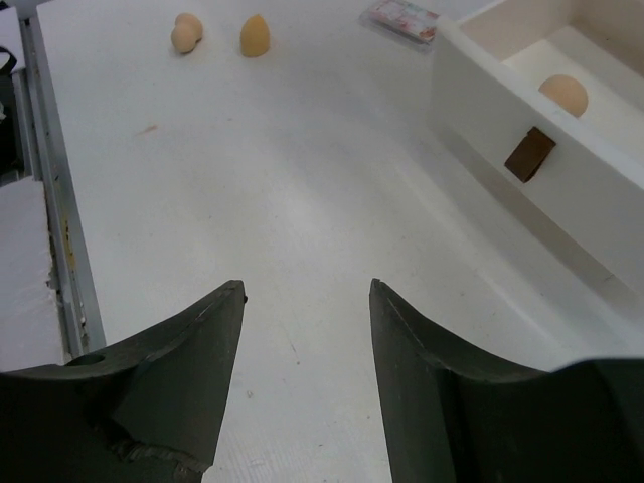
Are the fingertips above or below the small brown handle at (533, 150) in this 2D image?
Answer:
below
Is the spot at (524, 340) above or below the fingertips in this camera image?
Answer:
below
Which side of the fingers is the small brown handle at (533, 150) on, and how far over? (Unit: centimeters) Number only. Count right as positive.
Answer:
15.2
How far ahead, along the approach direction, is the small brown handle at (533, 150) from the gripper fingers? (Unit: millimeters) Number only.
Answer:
143
